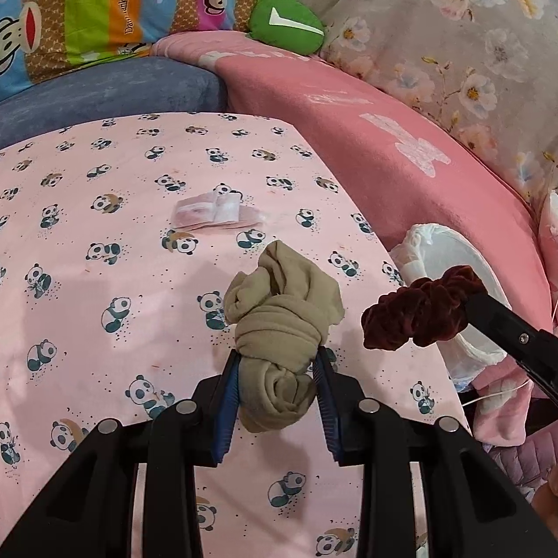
need distance the knotted beige stocking @ [280, 325] to the pink panda cloth @ [54, 246]
(A) 1986 mm
(B) 979 mm
(C) 238 mm
(D) 483 mm
(C)
Does the knotted beige stocking fit in 69 mm of space side to side?
(A) No
(B) Yes
(B)
Say the depth of the knotted beige stocking.
(A) 111 mm
(B) 58 mm
(A)
The pink panda cloth is how far from the camera?
(A) 191 mm
(B) 93 mm
(A)
